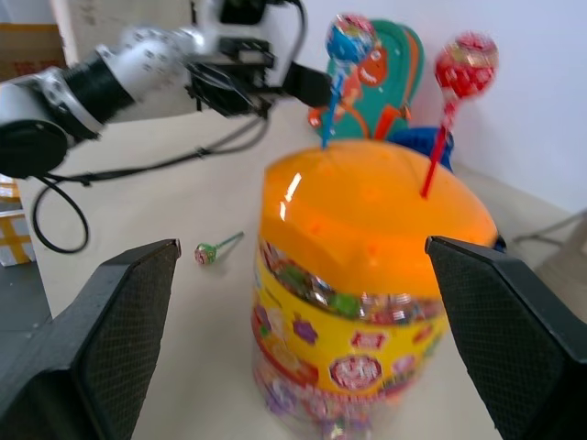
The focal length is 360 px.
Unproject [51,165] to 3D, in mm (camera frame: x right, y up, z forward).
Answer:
(-200, 45, 304)

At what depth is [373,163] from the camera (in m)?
0.21

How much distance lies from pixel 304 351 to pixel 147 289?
15.8 centimetres

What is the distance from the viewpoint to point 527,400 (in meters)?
0.06

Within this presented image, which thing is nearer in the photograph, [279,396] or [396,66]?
[279,396]

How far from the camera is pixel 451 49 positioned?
0.515ft

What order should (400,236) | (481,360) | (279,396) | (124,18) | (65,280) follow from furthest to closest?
(124,18)
(65,280)
(279,396)
(400,236)
(481,360)

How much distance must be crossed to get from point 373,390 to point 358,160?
14.1 centimetres

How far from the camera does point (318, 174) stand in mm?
203

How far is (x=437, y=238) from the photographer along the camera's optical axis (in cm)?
9.9

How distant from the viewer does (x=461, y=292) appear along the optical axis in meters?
0.09

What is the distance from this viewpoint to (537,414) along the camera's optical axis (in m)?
0.06

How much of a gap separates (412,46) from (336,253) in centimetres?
63.6

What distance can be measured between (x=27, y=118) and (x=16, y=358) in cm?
28.9

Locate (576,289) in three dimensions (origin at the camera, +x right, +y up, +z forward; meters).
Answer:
(0.317, -0.078, 0.389)

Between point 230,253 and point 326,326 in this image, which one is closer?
point 326,326

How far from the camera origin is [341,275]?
17.3cm

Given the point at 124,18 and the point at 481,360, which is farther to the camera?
the point at 124,18

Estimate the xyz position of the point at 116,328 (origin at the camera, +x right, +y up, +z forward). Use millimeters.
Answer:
(-30, -20, 64)

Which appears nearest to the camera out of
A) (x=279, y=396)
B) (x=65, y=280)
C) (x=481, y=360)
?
(x=481, y=360)

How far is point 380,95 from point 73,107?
565mm

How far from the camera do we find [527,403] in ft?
0.20

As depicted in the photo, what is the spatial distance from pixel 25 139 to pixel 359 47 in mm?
259
